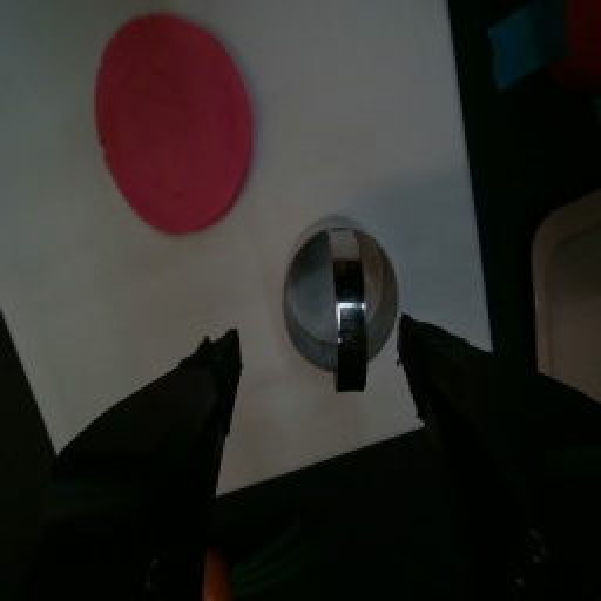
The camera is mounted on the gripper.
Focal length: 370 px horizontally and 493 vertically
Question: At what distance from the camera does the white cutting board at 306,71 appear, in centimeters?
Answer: Approx. 19 cm

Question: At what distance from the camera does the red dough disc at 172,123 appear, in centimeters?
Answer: Approx. 19 cm

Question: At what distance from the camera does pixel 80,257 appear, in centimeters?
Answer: Approx. 21 cm

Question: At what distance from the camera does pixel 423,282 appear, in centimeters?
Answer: Approx. 21 cm

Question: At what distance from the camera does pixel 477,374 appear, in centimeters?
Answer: Approx. 10 cm

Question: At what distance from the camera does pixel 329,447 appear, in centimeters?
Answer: Approx. 23 cm

